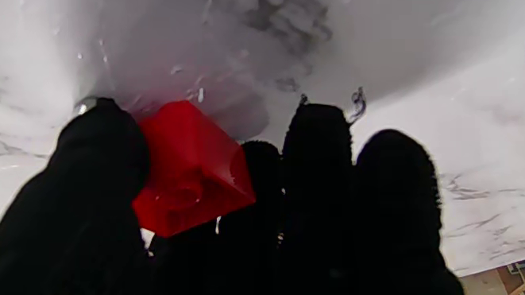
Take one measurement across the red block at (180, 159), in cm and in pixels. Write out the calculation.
Physical size: about 3.4 cm
Edge pixels: (160, 109), (205, 222)
Size in pixels = sqrt((205 - 160)^2 + (222 - 109)^2) = 122 px
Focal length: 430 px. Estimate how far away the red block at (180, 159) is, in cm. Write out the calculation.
Depth = focal length * physical size / size in pixels = 430 * 3.4 / 122 = 12.0 cm
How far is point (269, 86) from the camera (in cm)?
11.6
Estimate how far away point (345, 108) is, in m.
0.13
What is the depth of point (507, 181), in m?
0.22
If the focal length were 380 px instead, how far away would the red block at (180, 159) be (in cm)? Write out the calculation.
Depth = focal length * physical size / size in pixels = 380 * 3.4 / 122 = 10.6 cm
